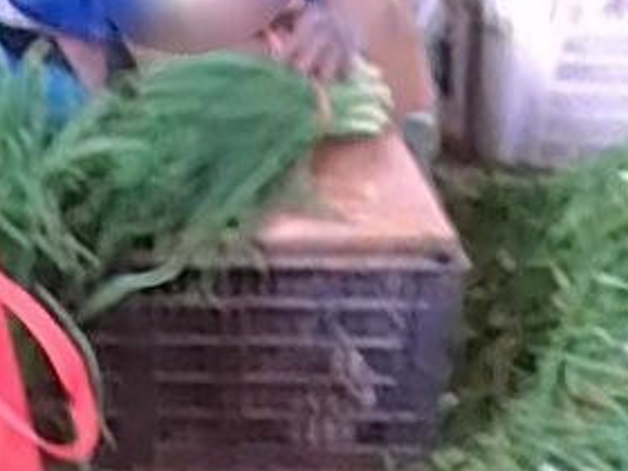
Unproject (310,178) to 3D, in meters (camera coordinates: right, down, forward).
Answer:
(-0.005, -0.061, 1.384)

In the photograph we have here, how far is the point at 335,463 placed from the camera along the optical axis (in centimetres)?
134.4

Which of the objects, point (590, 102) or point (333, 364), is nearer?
point (333, 364)

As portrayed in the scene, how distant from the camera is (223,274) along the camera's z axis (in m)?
1.21

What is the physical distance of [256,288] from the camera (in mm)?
1236

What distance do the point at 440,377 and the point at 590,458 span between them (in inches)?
6.79

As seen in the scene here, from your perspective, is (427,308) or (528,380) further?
(528,380)

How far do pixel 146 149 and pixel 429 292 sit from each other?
311 mm

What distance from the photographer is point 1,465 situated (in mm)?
984

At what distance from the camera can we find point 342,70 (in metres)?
1.42

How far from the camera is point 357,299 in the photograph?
1.25m

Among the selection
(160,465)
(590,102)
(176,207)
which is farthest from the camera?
(590,102)

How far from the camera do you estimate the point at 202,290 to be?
120.7 centimetres

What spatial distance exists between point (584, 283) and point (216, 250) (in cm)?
45.1

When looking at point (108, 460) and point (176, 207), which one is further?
point (108, 460)

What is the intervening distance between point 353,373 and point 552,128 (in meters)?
0.80

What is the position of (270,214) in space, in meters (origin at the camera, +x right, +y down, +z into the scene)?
(-0.043, -0.020, 1.234)

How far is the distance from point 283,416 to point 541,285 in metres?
0.35

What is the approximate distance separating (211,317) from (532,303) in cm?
41.4

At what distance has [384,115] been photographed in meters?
1.43

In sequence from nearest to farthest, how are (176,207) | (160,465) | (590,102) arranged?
1. (176,207)
2. (160,465)
3. (590,102)

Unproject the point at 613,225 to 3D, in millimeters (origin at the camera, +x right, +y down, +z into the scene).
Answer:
(328, -9, 1431)

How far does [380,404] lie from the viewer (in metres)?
1.31
